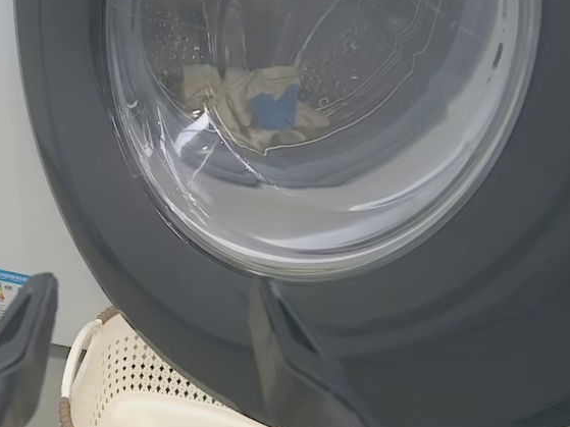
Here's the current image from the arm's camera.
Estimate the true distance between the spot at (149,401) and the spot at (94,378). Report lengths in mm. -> Straight-line distance, the spot at (149,401) to the spot at (94,378): 105 mm.
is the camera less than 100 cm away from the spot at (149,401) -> Yes
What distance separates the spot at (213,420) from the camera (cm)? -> Looking through the camera, the spot at (213,420) is about 61.6 cm away.
